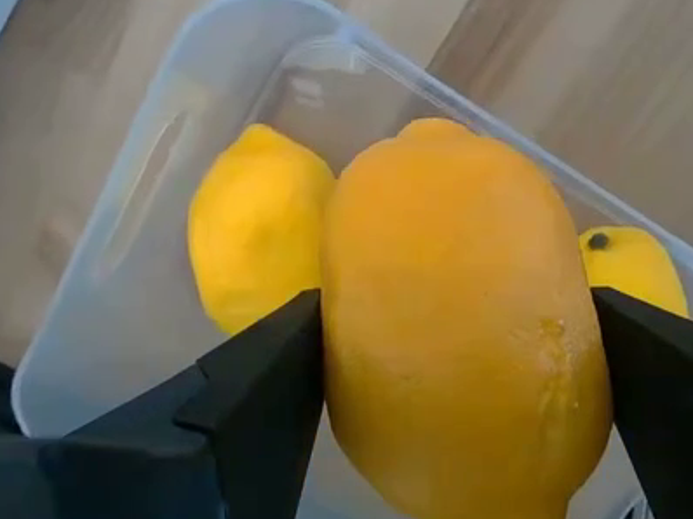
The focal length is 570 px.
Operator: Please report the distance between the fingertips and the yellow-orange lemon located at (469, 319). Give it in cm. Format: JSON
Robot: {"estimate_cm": 2.8}
